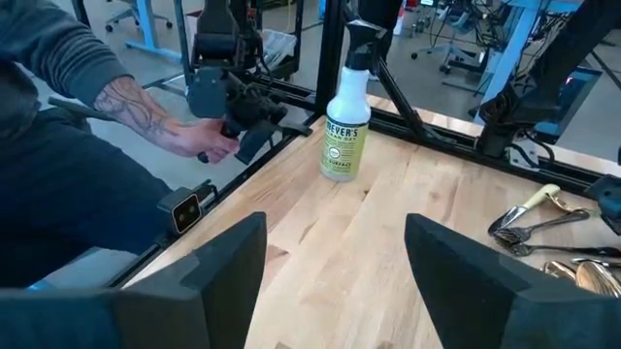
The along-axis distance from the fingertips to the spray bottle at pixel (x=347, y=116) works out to 37.4 cm.
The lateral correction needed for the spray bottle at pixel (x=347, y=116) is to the right.
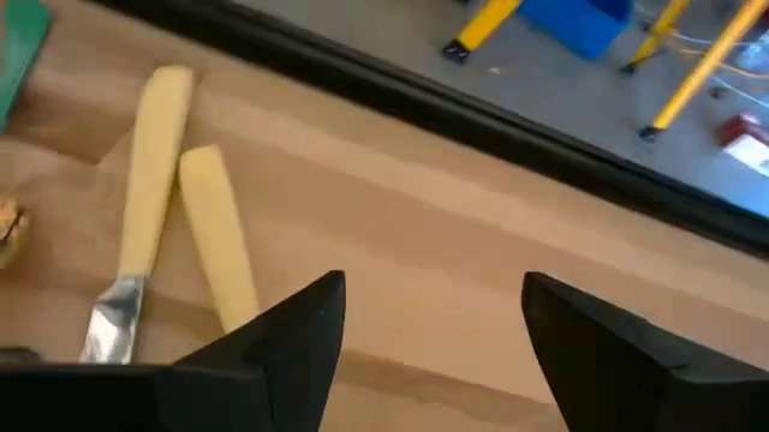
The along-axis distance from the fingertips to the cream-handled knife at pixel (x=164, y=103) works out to 9.3 cm.
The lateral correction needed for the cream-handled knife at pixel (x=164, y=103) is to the left.
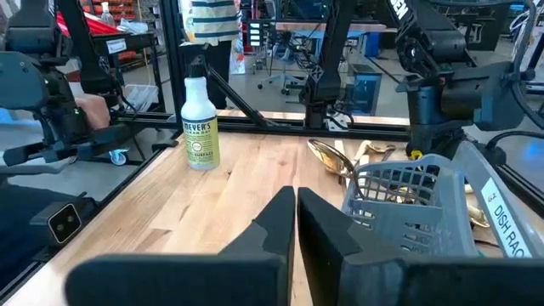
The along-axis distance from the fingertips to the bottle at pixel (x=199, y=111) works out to 41.5 cm.
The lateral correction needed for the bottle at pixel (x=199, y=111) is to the left.
